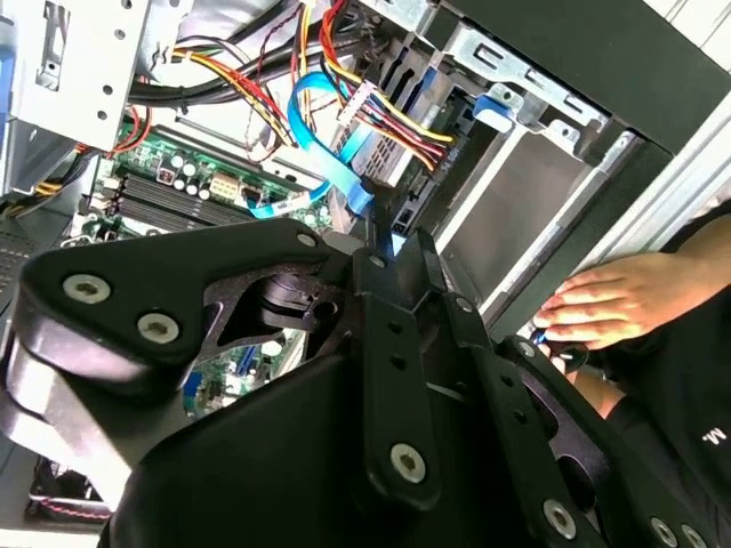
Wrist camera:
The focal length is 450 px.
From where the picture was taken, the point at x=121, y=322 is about 6.6 cm away.
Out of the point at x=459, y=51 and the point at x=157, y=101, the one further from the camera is the point at x=157, y=101.
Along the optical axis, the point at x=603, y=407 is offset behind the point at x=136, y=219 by 23.8 cm.
